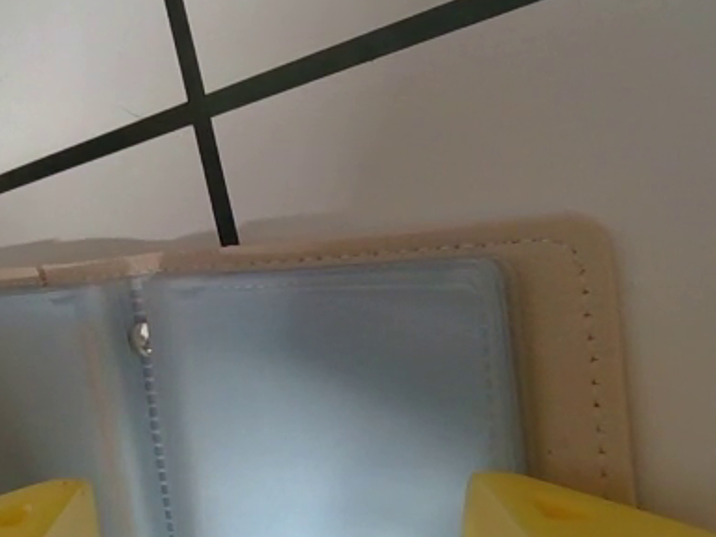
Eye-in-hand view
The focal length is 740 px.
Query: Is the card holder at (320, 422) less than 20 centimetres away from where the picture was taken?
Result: Yes.
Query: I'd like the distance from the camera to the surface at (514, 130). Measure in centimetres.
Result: 9.9 centimetres.
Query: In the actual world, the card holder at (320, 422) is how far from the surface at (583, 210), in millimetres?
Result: 48 millimetres.
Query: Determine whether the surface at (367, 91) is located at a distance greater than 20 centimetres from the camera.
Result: No.
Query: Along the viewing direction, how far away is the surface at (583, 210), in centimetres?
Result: 9.7 centimetres.
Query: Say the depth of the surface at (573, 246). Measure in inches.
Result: 3.9 inches.
